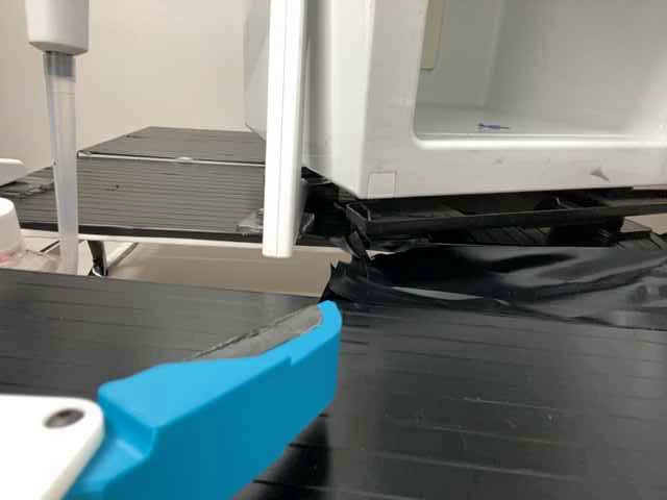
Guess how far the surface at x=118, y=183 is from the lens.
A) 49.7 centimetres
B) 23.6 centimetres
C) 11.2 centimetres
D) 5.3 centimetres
A
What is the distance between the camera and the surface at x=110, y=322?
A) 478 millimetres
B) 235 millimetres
B
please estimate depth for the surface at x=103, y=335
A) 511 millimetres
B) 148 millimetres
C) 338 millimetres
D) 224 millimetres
D
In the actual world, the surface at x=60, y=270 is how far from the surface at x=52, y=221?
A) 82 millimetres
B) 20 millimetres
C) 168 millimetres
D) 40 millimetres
A
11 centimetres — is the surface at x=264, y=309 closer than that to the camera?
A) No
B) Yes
A
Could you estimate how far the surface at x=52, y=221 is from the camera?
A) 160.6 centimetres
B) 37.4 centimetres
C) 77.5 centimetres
B
